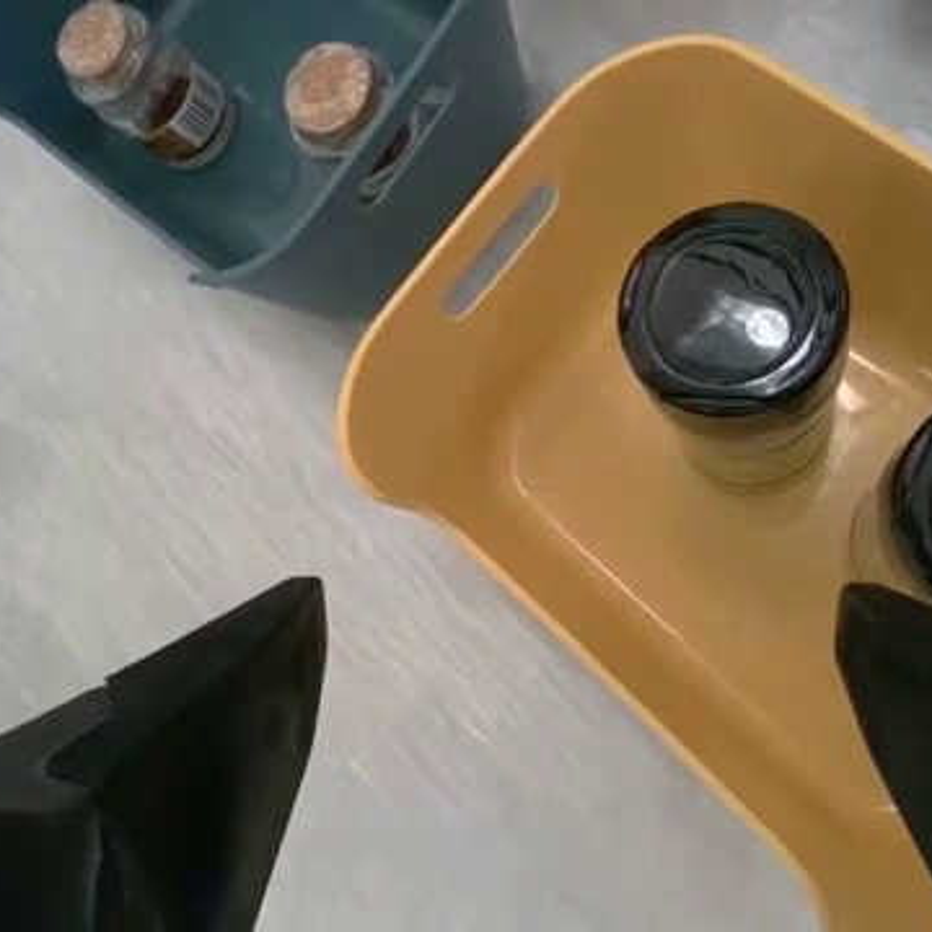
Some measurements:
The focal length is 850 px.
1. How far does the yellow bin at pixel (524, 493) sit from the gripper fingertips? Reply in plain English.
Straight-line range from the fingertips to the yellow bin at pixel (524, 493): 0.163 meters.
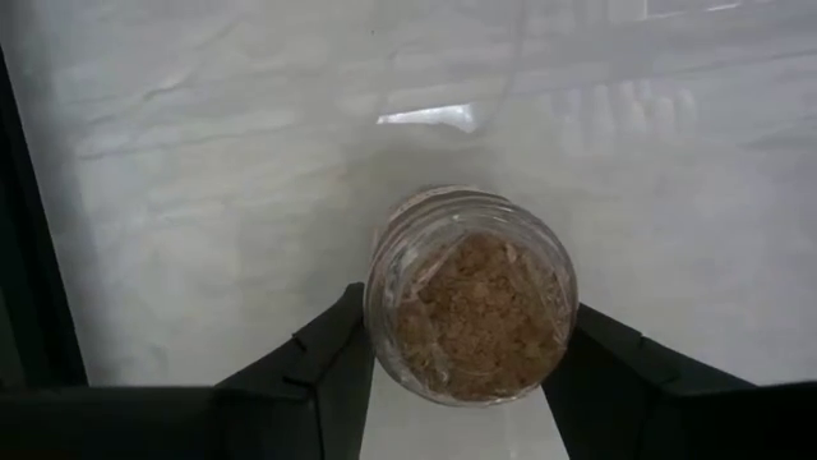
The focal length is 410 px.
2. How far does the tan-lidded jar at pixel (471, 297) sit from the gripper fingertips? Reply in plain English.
Straight-line range from the fingertips to the tan-lidded jar at pixel (471, 297): 0.036 meters.
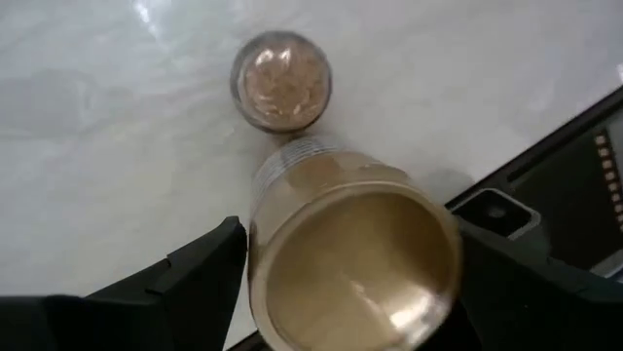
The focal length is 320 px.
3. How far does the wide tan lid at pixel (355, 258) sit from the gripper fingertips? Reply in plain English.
Straight-line range from the fingertips to the wide tan lid at pixel (355, 258): 0.018 meters.
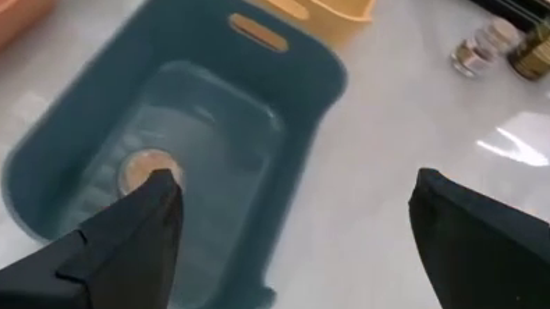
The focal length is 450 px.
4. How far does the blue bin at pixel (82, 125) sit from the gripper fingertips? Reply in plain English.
Straight-line range from the fingertips to the blue bin at pixel (82, 125): 0.198 meters.
